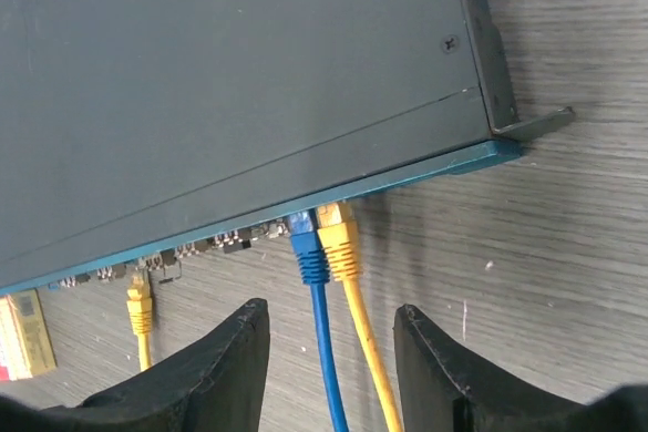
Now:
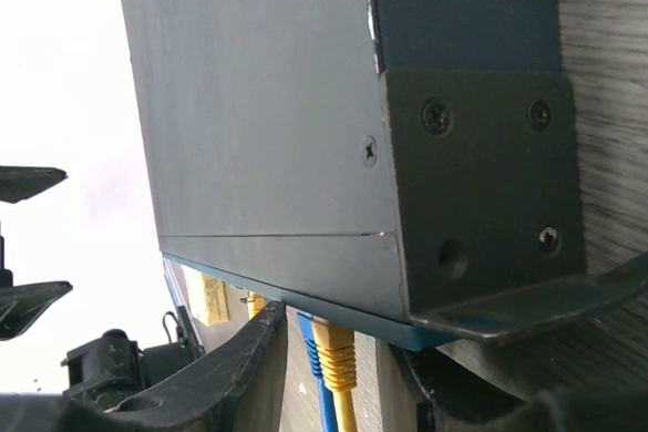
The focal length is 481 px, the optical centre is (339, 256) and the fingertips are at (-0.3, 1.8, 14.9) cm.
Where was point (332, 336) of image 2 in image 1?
[348, 228]
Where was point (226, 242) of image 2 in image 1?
[185, 199]
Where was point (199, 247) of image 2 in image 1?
[107, 234]
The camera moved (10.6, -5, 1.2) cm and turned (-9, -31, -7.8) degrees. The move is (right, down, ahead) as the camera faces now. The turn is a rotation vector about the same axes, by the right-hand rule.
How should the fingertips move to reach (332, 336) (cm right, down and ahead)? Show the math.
Same point in image 1: (348, 228)
Lens distortion: small
Without the rotation = (348, 228) rotated by (9, 31, 7.8) degrees = (655, 159)
Parallax in x = 655 - 332 = 323 px
Pixels from centre = 655 - 339 = 316 px
Depth = (focal length * move right - pixels from centre * move ahead) / parallax = (481 * 10.6 - 316 * 1.2) / 323 = (5098.6 - 379.2) / 323 = 4719.4 / 323 = 14.6 cm
Right of the camera = (x - centre x) * depth / focal length = (332 - 339) * 14.6 / 481 = -0.2 cm
Down from the camera = (y - centre y) * depth / focal length = (336 - 256) * 14.6 / 481 = 2.4 cm
Offset = (right, down, depth) - fingertips = (-0.2, 2.4, 14.6) - (-0.3, 1.8, 14.9) = (0.1, 0.6, -0.3) cm
If I closed now, would that point be between the fingertips? yes
